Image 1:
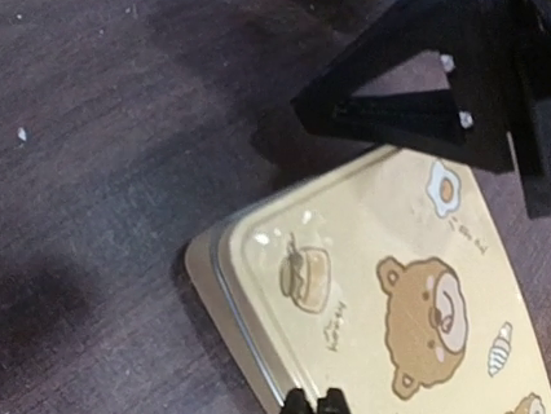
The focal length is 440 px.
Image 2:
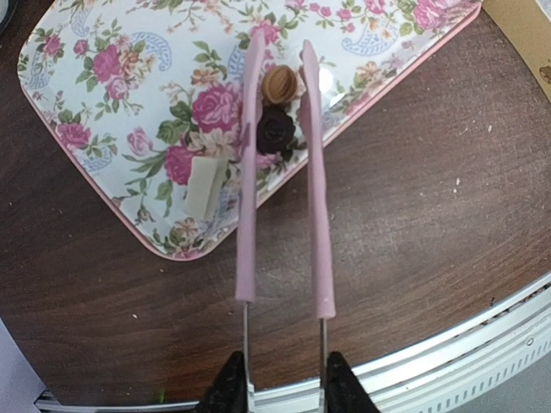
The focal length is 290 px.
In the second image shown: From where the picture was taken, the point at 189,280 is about 8 inches away.
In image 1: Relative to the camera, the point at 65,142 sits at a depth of 6 inches.
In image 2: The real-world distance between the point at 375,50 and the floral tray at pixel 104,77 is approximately 7 inches.
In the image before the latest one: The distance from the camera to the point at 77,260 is 6 inches.
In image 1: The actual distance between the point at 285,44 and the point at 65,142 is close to 5 inches.
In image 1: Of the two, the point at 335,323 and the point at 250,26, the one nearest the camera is the point at 335,323.
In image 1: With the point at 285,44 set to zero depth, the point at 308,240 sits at -3 inches.
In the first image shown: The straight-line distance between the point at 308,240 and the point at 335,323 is 1 inch.
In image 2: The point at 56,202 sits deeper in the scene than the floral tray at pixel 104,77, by 1 inch.
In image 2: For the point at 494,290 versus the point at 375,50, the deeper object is the point at 494,290.
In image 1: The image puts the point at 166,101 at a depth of 7 inches.
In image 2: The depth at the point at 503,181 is 7 inches.
